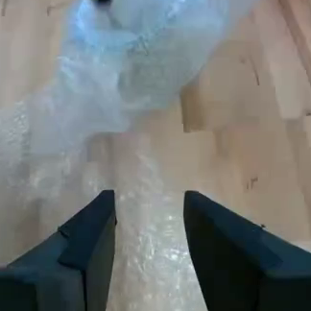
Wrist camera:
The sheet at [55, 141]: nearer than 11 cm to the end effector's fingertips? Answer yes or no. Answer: No
